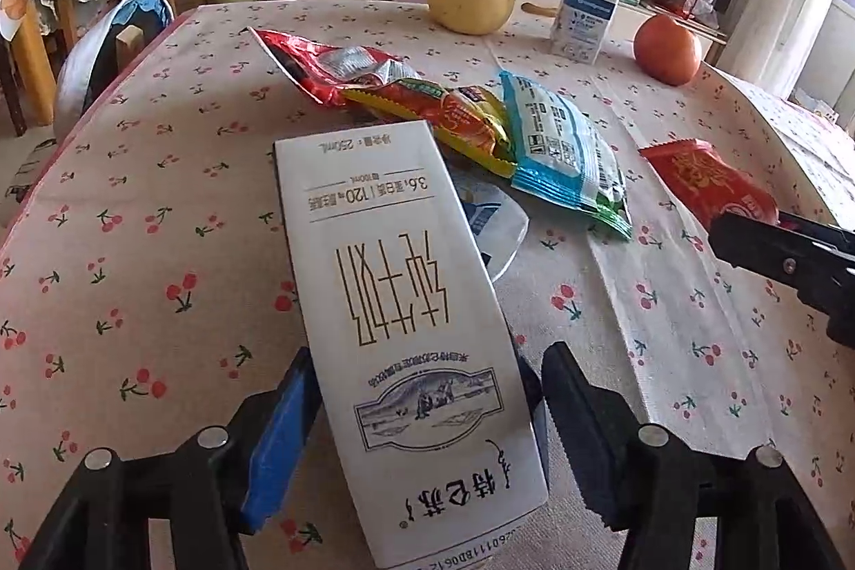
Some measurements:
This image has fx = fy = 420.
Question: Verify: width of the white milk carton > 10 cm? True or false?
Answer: false

